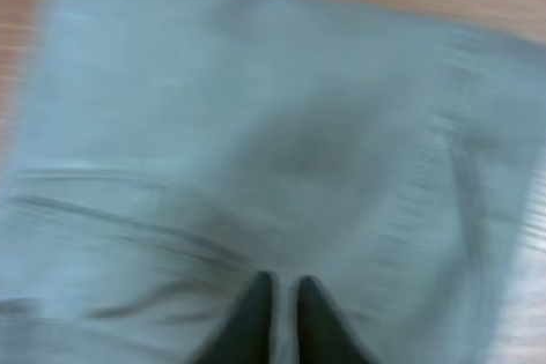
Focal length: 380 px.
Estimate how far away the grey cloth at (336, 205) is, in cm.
23.7
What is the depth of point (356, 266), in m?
0.206
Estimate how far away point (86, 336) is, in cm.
22.0
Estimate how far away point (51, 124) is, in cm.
25.0
